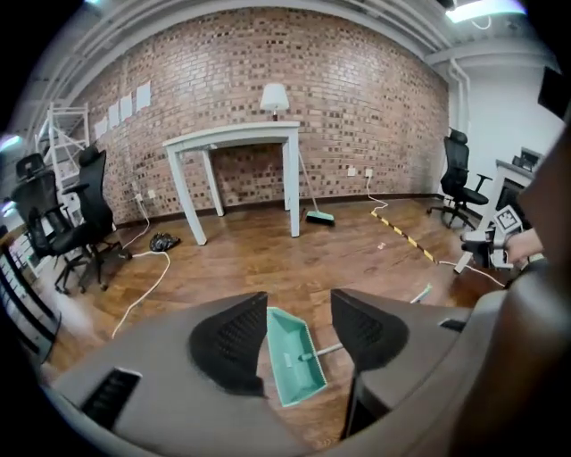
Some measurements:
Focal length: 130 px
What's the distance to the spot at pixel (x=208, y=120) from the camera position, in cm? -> 89.3 centimetres
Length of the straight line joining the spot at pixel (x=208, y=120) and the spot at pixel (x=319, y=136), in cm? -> 105.2 centimetres
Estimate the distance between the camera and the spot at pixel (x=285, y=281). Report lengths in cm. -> 64.9 centimetres
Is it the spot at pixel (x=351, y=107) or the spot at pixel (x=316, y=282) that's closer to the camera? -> The spot at pixel (x=316, y=282)
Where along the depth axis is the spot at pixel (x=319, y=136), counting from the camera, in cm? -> 115.6 centimetres
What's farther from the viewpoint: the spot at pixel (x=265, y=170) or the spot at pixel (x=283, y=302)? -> The spot at pixel (x=265, y=170)
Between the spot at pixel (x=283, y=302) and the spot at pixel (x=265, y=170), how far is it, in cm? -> 113.9 centimetres
